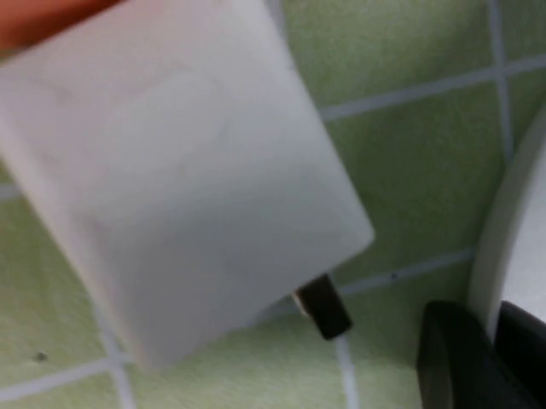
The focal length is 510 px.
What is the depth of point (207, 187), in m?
0.074
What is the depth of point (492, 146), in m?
0.114
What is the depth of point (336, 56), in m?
0.103
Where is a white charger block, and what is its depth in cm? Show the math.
Pixel: (165, 144)
Opposite edges: (51, 232), (308, 97)
Span in pixels = sqrt((308 - 51)**2 + (232 - 97)**2) = 290 px
Actual span ~ 4.1 cm
Distance = focal length * actual span / span in pixels = 510 * 4.1 / 290 = 7.2 cm
